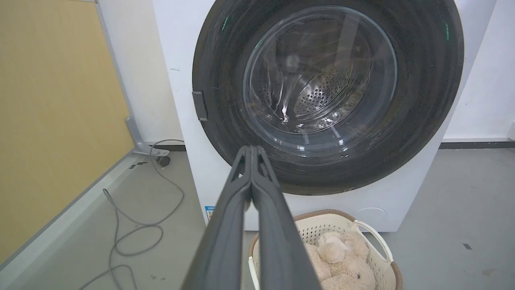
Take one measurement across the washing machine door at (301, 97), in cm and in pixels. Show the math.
Real span ~ 48.4 cm
Opposite edges: (194, 97), (454, 97)
Span in pixels = 454 - 194 = 260 px
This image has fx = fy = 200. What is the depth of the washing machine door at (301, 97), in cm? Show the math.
Depth = focal length * real span / span in pixels = 200 * 48.4 / 260 = 37.2 cm
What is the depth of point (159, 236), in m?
0.668
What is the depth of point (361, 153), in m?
0.450
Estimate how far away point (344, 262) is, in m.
0.432
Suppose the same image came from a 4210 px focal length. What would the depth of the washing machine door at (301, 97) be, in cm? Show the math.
Depth = focal length * real span / span in pixels = 4210 * 48.4 / 260 = 783.7 cm
